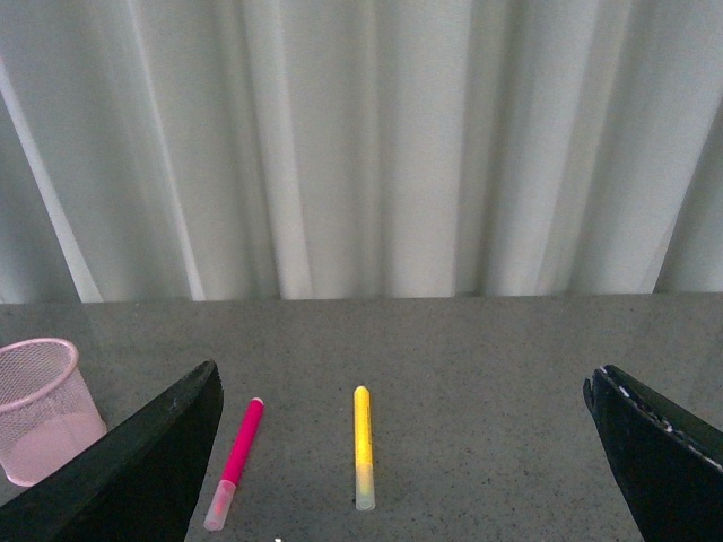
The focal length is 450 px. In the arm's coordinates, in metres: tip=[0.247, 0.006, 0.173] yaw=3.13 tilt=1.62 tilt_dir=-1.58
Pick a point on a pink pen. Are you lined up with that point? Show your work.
Pink pen: at (215, 522)
Spot straight below the gripper: below the image
Error right in the image ≈ -0.132 m
Error up in the image ≈ 0.142 m
Image right, in the arm's axes = (cos(yaw), sin(yaw)) = (cos(3.13), sin(3.13)) = (-1.000, 0.012)
Image up, in the arm's axes = (-sin(yaw), cos(yaw)) = (-0.012, -1.000)
Move = error right × image right + error up × image up = -0.132 × (-1.000, 0.012) + 0.142 × (-0.012, -1.000) = (0.130, -0.144) m
Goal = tip + move = (0.247, 0.006) + (0.130, -0.144) = (0.377, -0.138) m
Distance to move = √(0.130² + (-0.144)²) = 0.194 m
Lined up (within 0.02 m)? 0.194 ≥ 0.02, so no
